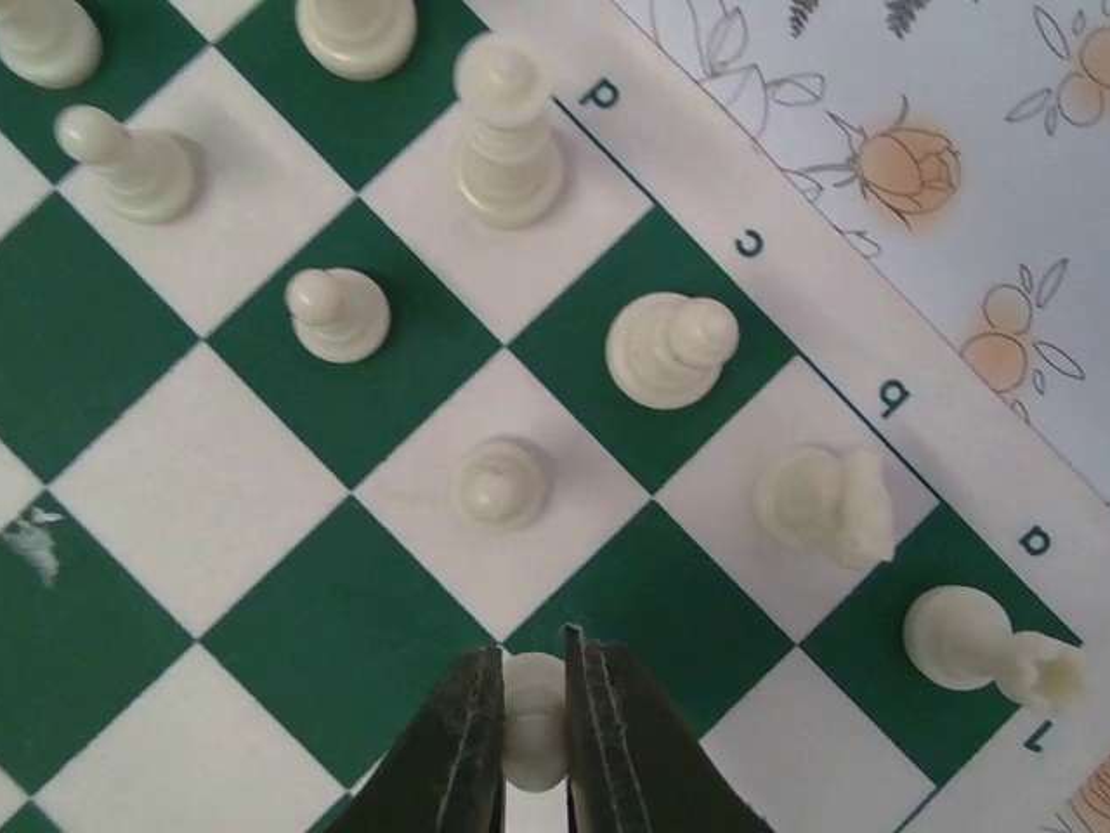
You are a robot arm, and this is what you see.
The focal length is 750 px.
From end to end, how long is the pawn seen at (139, 160)? Reply in plain English.
It measures roughly 0.9 in.
How distant is the pawn seen at (139, 160) from the board seen at (150, 585)? Reply in plain English.
The distance is about 2.8 in.
